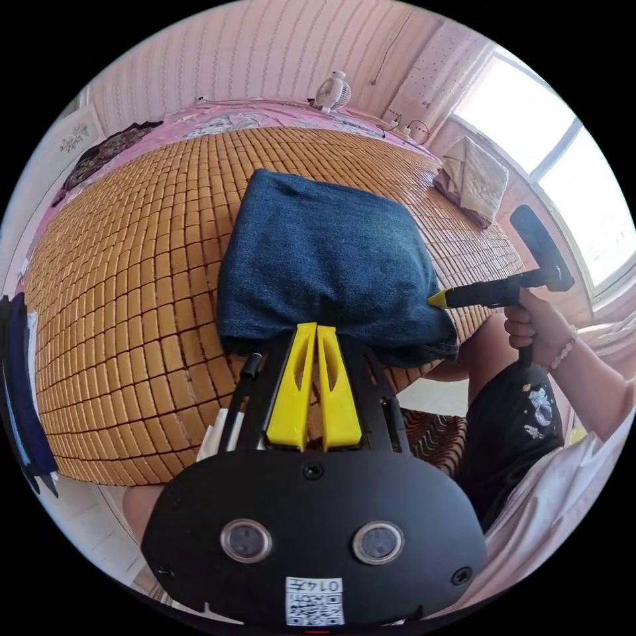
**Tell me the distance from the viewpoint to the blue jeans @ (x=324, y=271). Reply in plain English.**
17.9 cm, roughly.

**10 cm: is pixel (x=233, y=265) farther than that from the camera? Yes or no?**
Yes.

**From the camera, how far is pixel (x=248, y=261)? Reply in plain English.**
15.8 cm, roughly.

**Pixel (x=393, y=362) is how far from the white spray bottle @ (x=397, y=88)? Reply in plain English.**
I can't tell, because I don't see any white spray bottle.

